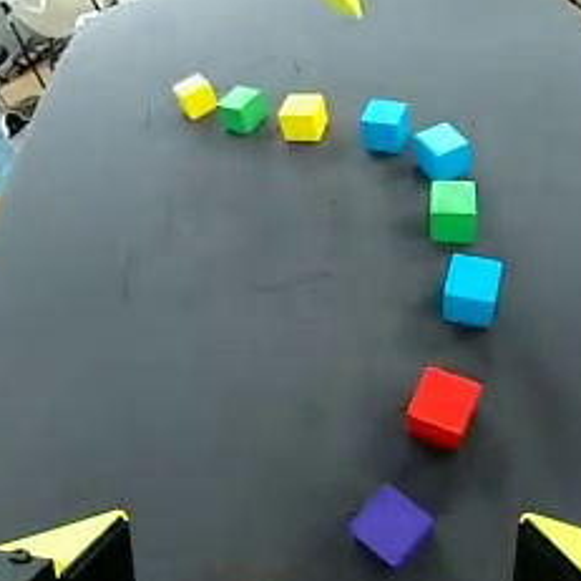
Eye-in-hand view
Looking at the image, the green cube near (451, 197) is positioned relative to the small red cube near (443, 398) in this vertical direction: up.
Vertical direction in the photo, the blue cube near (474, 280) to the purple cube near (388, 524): down.
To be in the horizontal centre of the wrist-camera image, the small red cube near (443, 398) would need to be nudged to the left.
